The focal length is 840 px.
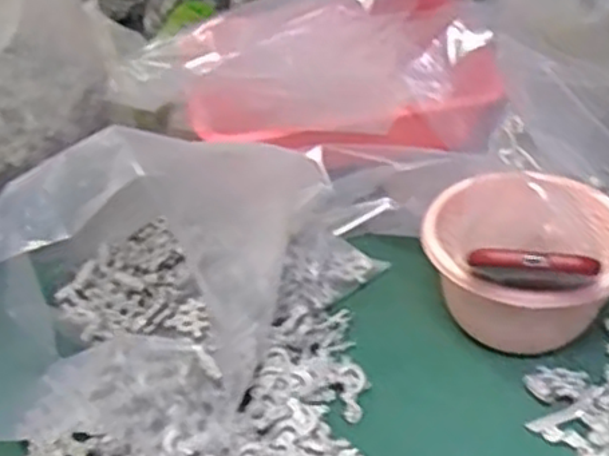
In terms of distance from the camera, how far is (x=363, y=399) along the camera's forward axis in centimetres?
61.0

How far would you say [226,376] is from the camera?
22.84 inches

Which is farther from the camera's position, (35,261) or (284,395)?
(35,261)

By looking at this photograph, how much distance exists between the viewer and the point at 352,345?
652mm

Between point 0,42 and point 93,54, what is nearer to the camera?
point 0,42

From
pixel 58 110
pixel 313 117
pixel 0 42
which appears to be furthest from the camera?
pixel 313 117

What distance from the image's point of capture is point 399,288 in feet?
2.299

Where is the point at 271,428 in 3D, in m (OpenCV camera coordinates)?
(-0.023, 0.138, 0.579)

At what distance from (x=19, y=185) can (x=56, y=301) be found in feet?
0.551

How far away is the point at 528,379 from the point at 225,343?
0.219m

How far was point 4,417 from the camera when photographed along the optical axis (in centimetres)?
55.3

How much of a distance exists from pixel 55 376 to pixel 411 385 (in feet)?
0.870

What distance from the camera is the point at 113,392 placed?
1.960 feet

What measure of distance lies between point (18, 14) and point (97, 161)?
112 millimetres

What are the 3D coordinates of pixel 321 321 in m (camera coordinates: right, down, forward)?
(0.014, 0.073, 0.659)

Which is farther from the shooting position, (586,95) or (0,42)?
(586,95)

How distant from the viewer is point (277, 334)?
64.3 centimetres

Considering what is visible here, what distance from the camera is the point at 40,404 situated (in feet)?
1.988

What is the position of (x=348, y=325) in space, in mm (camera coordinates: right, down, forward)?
(35, 77, 666)

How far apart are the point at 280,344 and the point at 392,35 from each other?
1.016 ft

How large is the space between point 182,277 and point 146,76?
169 mm

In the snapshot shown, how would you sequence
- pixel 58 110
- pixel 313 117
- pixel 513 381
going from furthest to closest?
pixel 313 117 > pixel 58 110 > pixel 513 381

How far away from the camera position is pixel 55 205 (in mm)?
500
